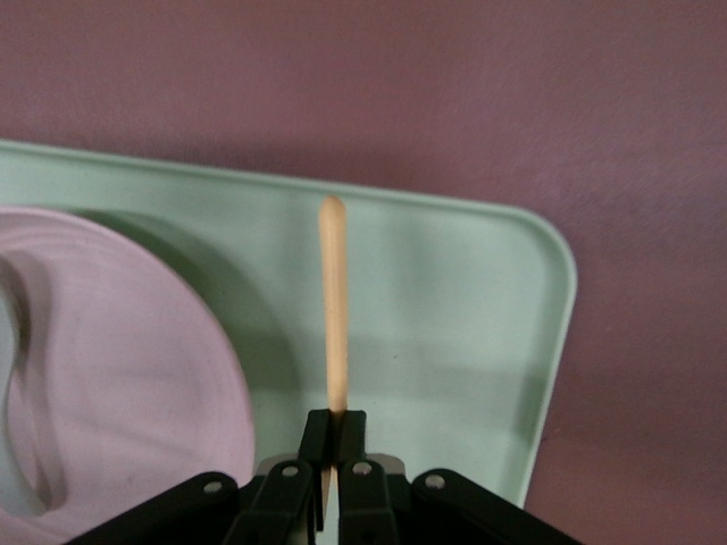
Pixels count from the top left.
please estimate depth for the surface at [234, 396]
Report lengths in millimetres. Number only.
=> 220
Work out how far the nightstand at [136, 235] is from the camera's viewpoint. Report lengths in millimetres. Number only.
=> No nightstand in this image.
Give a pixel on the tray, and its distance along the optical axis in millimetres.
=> [454, 308], 202 mm
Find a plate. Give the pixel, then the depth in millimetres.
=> [126, 365], 223 mm
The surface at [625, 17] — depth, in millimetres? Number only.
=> 173
